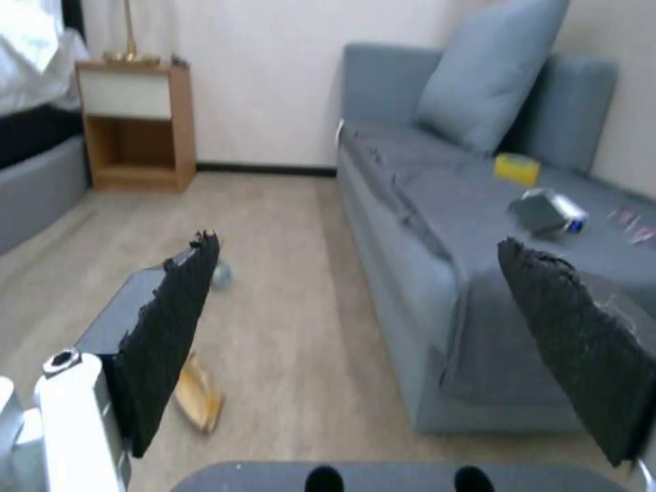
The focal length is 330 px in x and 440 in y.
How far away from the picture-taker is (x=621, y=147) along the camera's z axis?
1047mm

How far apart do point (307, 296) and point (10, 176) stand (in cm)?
103.4

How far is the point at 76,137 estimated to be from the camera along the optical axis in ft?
4.89

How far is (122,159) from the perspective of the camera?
5.733 feet

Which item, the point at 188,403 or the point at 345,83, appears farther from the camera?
the point at 345,83

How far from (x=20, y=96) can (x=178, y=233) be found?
0.61m

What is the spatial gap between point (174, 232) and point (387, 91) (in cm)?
115.6

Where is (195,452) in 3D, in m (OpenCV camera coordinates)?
(-0.252, 0.291, 0.624)

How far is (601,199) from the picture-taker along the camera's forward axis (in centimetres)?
87.7

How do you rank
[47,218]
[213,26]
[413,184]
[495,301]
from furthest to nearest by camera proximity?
1. [213,26]
2. [47,218]
3. [413,184]
4. [495,301]

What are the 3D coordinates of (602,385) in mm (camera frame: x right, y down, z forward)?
(65, 25, 79)

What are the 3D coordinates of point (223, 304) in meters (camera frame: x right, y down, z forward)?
(-0.312, 0.127, 0.984)

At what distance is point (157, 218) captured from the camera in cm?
139.7

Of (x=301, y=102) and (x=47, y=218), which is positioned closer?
(x=47, y=218)

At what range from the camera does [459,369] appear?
1.800 ft

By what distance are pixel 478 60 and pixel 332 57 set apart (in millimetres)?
814

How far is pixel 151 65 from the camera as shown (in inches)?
58.94

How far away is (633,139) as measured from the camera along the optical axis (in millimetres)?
1012

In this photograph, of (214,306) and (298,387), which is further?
(214,306)

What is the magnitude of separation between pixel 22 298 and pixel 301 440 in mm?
857

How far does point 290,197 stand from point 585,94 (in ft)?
4.01

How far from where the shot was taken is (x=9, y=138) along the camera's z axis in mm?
1128

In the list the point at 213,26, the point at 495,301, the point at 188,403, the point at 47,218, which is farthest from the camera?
the point at 213,26
